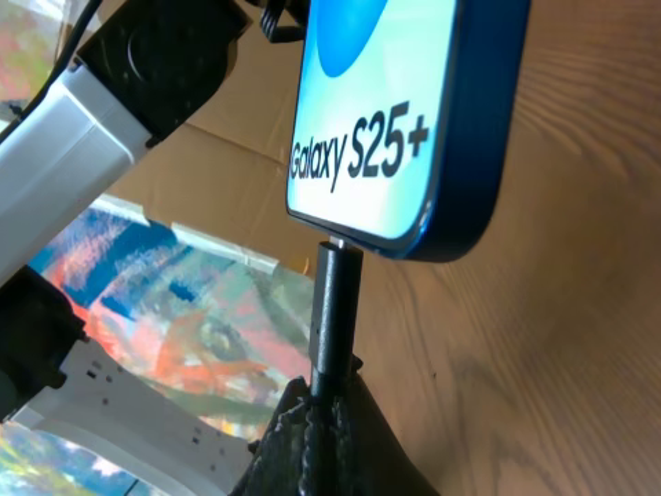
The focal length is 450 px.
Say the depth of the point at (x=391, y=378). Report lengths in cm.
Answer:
Looks like 55.0 centimetres.
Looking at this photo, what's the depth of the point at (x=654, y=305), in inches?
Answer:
Maybe 11.2 inches.
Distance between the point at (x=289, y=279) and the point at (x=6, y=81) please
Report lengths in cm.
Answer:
approx 64.9 centimetres
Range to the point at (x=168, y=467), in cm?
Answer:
Its depth is about 37.0 centimetres.
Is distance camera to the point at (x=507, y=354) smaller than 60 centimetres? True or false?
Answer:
true
